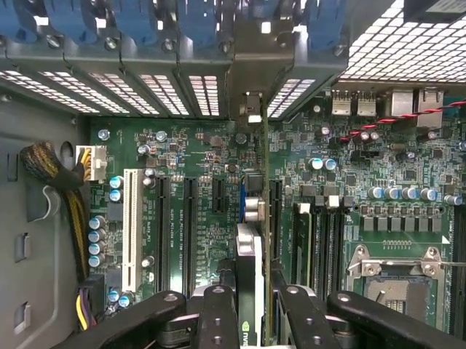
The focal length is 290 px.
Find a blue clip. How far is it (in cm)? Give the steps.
Position in the image: (139, 18)
Edges: (117, 25), (155, 18)
Apparent size = sqrt((155 - 117)**2 + (25 - 18)**2) = 39 px
True size ~ 1.2 cm
Distance = focal length * true size / apparent size = 290 * 1.2 / 39 = 8.9 cm
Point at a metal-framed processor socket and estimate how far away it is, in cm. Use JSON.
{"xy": [385, 273], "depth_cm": 21.3}
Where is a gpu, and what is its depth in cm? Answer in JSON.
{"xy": [250, 255], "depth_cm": 12.6}
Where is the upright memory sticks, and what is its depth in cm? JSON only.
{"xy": [303, 241], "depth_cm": 19.6}
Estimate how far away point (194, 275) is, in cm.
21.1
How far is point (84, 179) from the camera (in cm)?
17.8
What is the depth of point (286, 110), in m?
0.177
